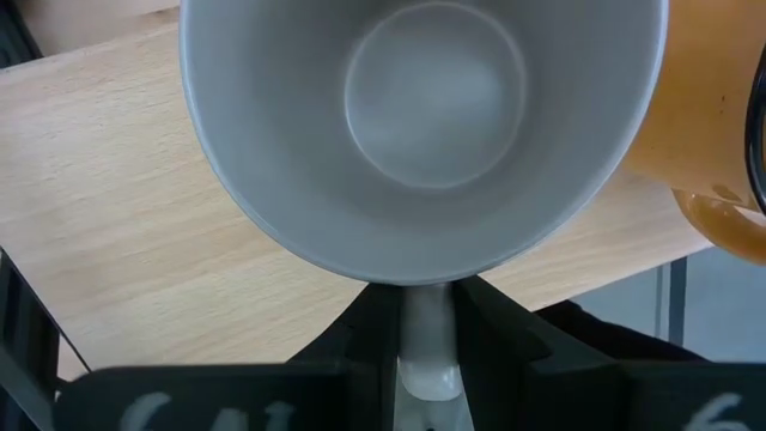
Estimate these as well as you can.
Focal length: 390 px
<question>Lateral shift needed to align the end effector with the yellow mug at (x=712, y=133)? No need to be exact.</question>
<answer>4 inches right</answer>
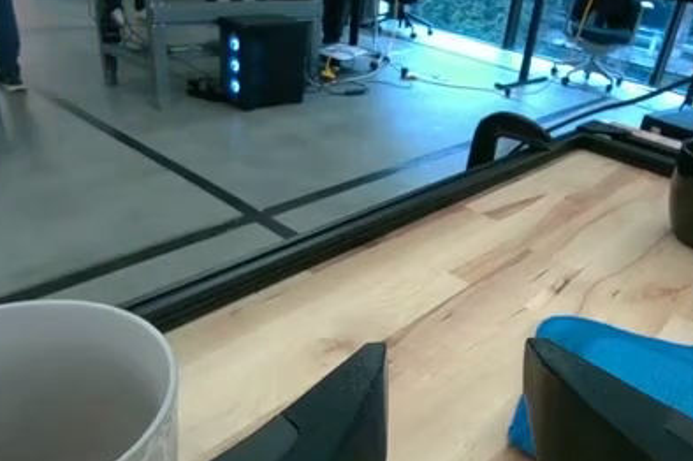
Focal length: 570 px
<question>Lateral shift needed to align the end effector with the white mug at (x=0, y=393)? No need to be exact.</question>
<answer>7 inches left</answer>
